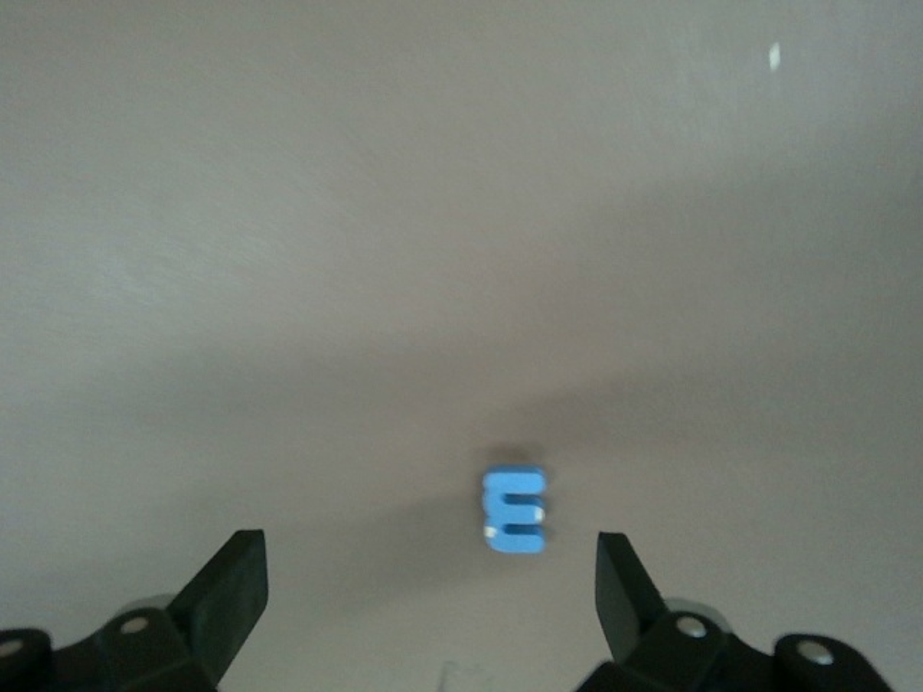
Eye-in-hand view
Determine the axial distance between the fingertips and the small blue letter. Use centimeters. Format: JSON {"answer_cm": 6.6}
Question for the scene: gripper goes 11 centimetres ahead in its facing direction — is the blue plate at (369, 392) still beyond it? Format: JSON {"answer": null}
